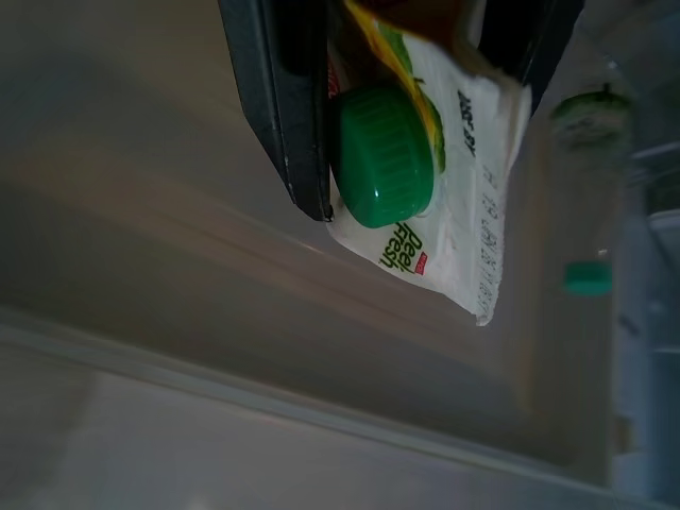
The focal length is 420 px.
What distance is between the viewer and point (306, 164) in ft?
0.265

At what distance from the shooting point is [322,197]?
90 millimetres

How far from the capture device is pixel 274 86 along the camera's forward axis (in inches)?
2.64

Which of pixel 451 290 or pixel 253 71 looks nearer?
pixel 253 71

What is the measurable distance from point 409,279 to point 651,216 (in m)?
0.561

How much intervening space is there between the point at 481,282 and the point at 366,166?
0.033 metres

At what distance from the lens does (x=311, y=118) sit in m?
0.072

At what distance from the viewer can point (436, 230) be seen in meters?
0.089

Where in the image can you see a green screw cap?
(383, 155)

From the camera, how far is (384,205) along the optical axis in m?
0.077

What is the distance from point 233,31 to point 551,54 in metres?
0.052

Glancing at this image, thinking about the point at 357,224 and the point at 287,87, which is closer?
the point at 287,87

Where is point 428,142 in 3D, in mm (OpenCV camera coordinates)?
(16, -22, 74)

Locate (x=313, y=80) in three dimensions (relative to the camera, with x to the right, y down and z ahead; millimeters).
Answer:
(-4, -30, 67)

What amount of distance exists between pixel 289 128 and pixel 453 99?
2.8cm

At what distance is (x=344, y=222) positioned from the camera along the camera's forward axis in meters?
0.102

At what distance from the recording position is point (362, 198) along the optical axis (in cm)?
8.0
